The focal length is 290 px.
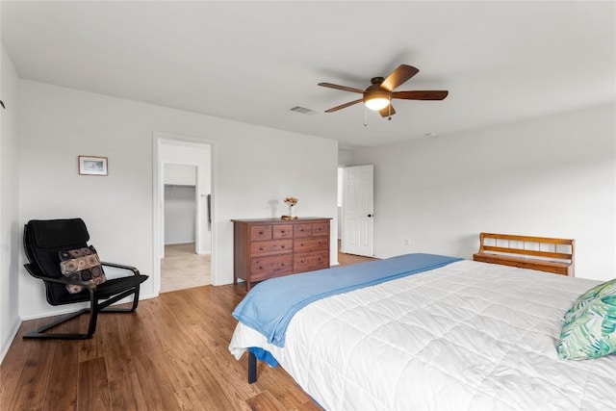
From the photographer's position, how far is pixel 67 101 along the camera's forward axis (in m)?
3.15

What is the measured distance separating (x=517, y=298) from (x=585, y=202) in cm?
325

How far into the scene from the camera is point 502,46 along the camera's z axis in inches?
88.3

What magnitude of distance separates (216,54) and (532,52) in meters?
2.58

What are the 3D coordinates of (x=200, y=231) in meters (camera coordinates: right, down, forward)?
(-2.44, 0.59, 6.56)

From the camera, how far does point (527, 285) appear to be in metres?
2.03

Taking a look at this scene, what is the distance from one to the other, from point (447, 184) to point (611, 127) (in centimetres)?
215

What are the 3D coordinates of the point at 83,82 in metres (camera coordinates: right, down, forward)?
(-2.33, -1.28, 2.98)

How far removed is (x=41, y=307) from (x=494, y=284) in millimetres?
4246

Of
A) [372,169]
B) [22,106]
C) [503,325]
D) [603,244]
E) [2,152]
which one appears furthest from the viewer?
[372,169]

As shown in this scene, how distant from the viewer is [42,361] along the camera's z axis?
2.21 m

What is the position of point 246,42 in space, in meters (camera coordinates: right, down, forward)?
(-0.47, -1.25, 2.22)

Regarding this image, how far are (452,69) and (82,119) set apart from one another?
3.91 meters

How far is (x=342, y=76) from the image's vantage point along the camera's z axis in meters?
2.77

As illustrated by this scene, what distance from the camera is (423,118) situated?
13.7ft

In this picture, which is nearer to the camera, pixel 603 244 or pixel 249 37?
pixel 249 37

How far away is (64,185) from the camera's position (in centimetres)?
312

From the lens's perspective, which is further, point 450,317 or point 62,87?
point 62,87

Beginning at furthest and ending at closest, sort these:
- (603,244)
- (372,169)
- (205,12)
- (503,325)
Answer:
(372,169) > (603,244) > (205,12) > (503,325)

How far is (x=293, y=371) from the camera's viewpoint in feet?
4.86

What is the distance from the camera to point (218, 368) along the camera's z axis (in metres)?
2.15

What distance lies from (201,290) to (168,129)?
2226 millimetres

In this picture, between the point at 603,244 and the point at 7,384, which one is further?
the point at 603,244
